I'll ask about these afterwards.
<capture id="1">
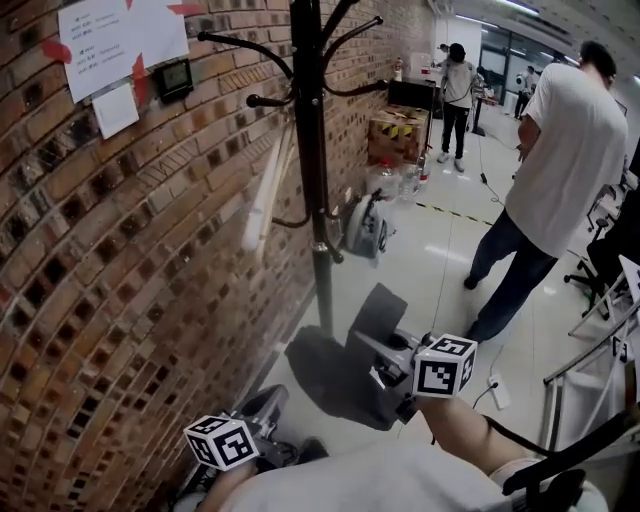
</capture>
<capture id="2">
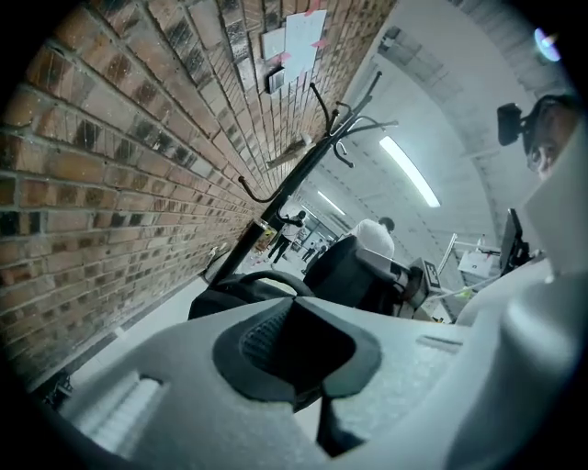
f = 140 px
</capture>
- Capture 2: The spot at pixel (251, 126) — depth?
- approx. 18.7 in
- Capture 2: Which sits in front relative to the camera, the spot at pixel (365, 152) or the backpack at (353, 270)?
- the backpack at (353, 270)
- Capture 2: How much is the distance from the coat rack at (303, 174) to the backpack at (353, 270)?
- approx. 13.0 in
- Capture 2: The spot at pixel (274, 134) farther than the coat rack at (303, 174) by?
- approx. 10.2 in
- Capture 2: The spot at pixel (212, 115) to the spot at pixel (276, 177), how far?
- approx. 44.6 in
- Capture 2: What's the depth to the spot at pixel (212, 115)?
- approx. 11.4 in
